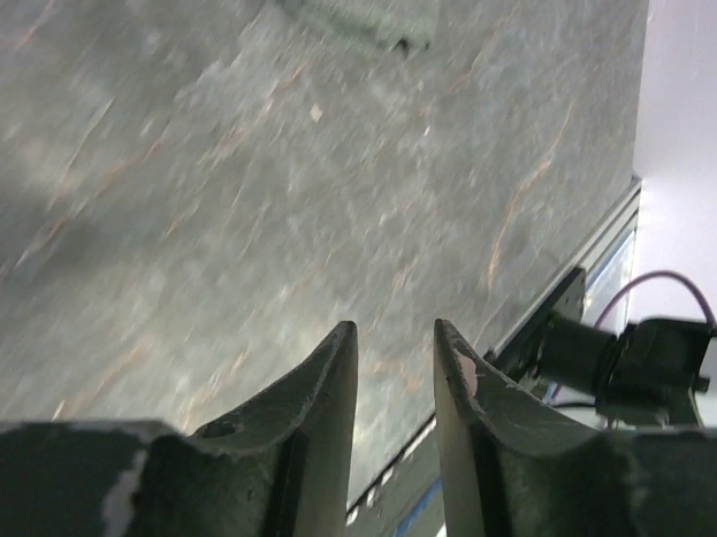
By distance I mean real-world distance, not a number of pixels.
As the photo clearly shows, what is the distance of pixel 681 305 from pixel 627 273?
0.283 ft

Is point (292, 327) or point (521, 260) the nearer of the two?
point (292, 327)

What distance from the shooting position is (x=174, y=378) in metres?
0.193

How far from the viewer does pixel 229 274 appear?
7.88 inches

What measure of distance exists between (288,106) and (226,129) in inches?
1.16

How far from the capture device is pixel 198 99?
0.570 ft

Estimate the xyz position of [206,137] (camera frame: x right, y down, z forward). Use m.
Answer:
(-0.053, -0.046, 0.179)

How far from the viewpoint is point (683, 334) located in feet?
1.213

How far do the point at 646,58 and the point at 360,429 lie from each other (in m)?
0.527

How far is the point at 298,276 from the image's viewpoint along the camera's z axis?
227mm

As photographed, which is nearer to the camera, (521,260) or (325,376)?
(325,376)

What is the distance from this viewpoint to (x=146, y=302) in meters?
0.179

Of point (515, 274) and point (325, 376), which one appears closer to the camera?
point (325, 376)

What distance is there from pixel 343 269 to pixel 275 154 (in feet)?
0.228

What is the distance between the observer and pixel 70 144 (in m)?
0.150

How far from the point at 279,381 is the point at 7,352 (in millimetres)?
100

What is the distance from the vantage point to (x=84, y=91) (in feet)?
0.490

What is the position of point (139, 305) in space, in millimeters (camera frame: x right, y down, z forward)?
(-75, 13, 177)

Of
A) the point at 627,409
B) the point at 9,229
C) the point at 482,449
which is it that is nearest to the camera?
the point at 482,449

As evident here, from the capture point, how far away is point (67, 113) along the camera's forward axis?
0.484 feet

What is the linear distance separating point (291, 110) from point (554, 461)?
0.186 metres

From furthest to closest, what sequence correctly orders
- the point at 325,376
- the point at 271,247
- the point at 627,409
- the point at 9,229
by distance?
the point at 627,409, the point at 271,247, the point at 9,229, the point at 325,376

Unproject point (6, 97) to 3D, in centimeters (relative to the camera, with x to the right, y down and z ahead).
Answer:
(-9.1, -4.5, 13.7)
